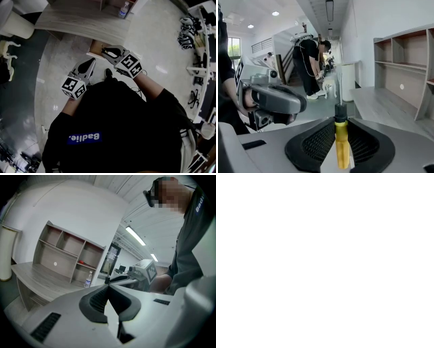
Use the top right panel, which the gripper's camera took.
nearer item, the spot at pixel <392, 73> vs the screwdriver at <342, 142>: The screwdriver at <342, 142>
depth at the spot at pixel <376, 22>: 70.3 cm
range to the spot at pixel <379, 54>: 72.9 cm
